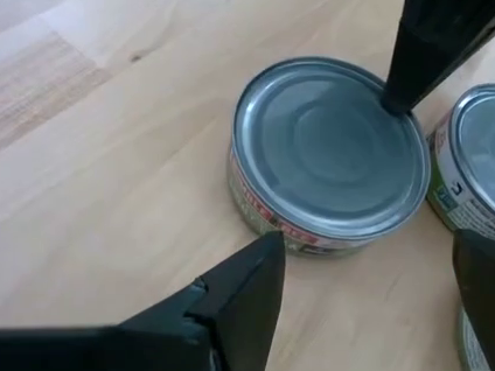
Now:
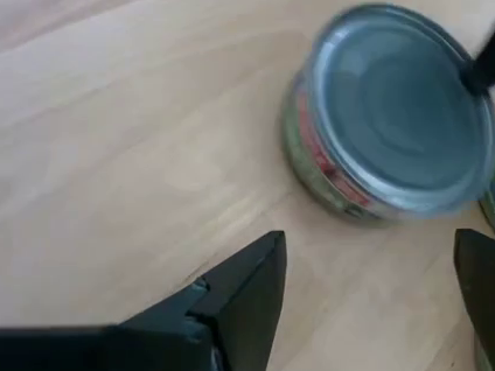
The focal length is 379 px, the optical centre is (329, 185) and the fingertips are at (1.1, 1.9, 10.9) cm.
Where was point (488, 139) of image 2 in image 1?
[419, 151]
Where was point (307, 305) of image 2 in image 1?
[275, 353]
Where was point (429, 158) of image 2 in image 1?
[366, 184]
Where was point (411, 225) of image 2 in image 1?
[368, 250]
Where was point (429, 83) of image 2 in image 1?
[352, 116]
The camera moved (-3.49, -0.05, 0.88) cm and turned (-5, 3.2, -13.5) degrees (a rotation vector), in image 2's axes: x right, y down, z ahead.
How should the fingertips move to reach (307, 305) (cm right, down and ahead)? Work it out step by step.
In image 1: (275, 353)
Lens distortion: small
With the camera's turn undone = (275, 353) rotated by (5, -3.2, 13.5) degrees = (222, 298)
Parallax in x = 222 - 307 = -85 px
Pixels from centre = 222 - 329 = -107 px
Depth = (focal length * move right - pixels from centre * move ahead) / parallax = (379 * (-3.49) - (-107) * 0.88) / (-85) = (-1322.71 - (-94.16)) / (-85) = -1228.55 / (-85) = 14.5 cm
Right of the camera = (x - centre x) * depth / focal length = (307 - 329) * 14.5 / 379 = -0.8 cm
Down from the camera = (y - centre y) * depth / focal length = (305 - 185) * 14.5 / 379 = 4.6 cm
From the fingertips = (right, down, depth) - fingertips = (-0.8, 4.6, 14.5) - (1.1, 1.9, 10.9) = (-1.9, 2.7, 3.6) cm
If I closed now, would that point be between the fingertips? no
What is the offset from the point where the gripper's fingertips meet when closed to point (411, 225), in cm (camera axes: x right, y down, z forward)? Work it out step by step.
In image 1: (368, 250)
Lens distortion: small
With the camera's turn undone = (368, 250) rotated by (5, -3.2, 13.5) degrees = (334, 221)
Parallax in x = 334 - 411 = -77 px
Pixels from centre = 334 - 329 = 5 px
Depth = (focal length * move right - pixels from centre * move ahead) / parallax = (379 * (-3.49) - 5 * 0.88) / (-77) = (-1322.71 - 4.4) / (-77) = -1327.11 / (-77) = 17.2 cm
Right of the camera = (x - centre x) * depth / focal length = (411 - 329) * 17.2 / 379 = 3.7 cm
Down from the camera = (y - centre y) * depth / focal length = (225 - 185) * 17.2 / 379 = 1.8 cm
From the fingertips = (right, down, depth) - fingertips = (3.7, 1.8, 17.2) - (1.1, 1.9, 10.9) = (2.6, -0.1, 6.3) cm
If I closed now, would that point be between the fingertips? no
